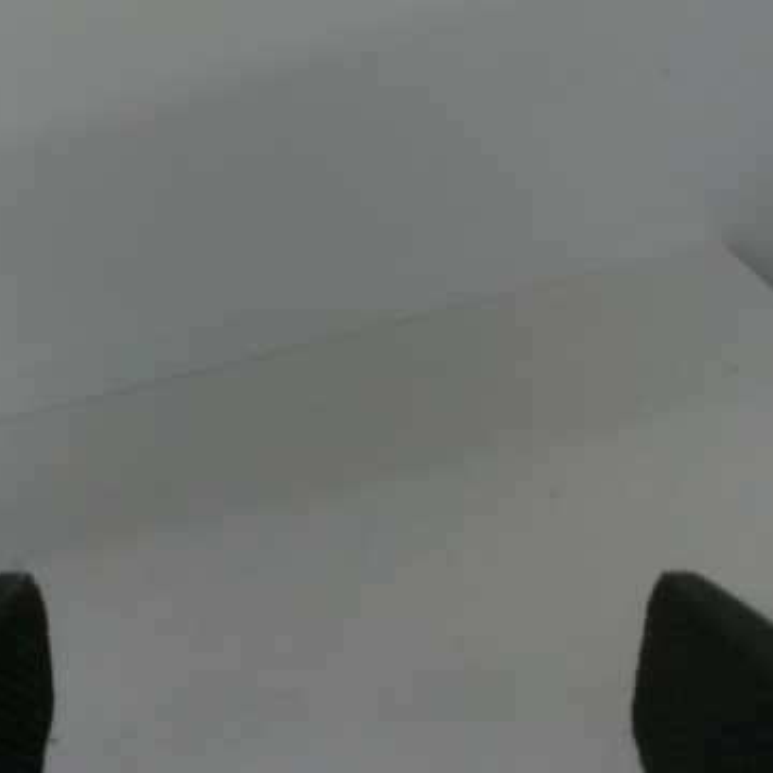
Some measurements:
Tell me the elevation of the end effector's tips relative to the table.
191 mm

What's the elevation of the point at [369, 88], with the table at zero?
153 mm

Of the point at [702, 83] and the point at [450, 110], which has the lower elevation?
the point at [702, 83]

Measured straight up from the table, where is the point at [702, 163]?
57 mm

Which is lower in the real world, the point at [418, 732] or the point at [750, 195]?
the point at [418, 732]

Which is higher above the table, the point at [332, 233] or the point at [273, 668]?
the point at [332, 233]

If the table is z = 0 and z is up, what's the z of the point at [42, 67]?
215 mm

